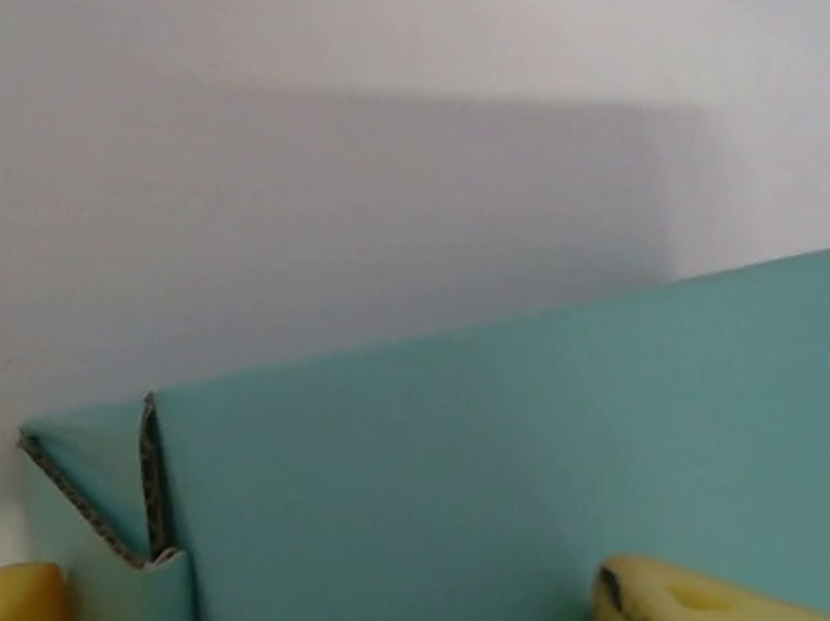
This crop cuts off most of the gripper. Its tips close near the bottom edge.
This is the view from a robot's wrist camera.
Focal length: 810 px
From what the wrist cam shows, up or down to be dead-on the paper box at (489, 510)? up
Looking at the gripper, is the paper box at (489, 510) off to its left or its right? right
